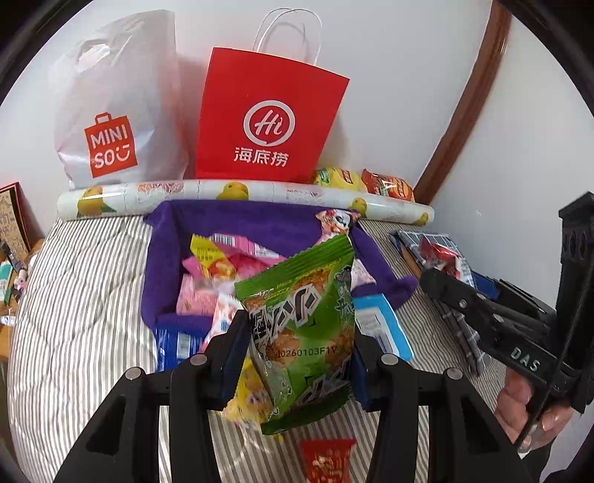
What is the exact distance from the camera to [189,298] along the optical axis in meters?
0.21

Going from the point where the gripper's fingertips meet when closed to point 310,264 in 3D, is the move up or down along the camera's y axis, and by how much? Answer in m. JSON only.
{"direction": "up", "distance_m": 0.032}

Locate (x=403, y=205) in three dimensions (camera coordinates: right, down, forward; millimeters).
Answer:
(273, -129, 506)

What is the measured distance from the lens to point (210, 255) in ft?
0.72

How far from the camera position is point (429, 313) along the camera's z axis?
0.35 meters

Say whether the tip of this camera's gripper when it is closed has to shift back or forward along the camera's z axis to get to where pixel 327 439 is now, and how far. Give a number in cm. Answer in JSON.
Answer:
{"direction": "forward", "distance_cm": 4.5}

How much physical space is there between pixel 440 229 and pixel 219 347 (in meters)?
0.79

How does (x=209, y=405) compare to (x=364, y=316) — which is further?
(x=364, y=316)

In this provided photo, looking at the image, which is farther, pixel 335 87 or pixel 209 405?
pixel 335 87

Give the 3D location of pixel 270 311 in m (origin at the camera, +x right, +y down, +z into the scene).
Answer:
(-0.010, 0.023, 0.097)

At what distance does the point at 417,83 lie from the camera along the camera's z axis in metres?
0.40

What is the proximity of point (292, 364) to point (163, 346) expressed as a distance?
0.499ft

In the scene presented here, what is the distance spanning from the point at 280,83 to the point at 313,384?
0.37 m

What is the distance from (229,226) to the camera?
35.0 cm

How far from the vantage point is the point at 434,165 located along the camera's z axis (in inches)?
23.71

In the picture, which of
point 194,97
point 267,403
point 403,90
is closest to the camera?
point 267,403

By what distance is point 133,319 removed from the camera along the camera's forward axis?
8.15 inches

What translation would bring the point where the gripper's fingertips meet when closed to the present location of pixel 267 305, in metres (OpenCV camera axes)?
(-0.011, -0.014, -0.032)

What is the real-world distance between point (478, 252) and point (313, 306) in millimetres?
704

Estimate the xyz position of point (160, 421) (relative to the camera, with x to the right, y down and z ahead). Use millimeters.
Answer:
(-124, 153, 146)

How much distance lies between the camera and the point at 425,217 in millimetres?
544

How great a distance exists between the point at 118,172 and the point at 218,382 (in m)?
0.36

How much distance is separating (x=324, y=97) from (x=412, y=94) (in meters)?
0.33

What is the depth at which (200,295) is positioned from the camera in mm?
211

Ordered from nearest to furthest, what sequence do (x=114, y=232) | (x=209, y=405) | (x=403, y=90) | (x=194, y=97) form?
(x=209, y=405) < (x=114, y=232) < (x=194, y=97) < (x=403, y=90)

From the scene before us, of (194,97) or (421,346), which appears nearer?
(421,346)

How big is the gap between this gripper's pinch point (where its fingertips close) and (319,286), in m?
0.05
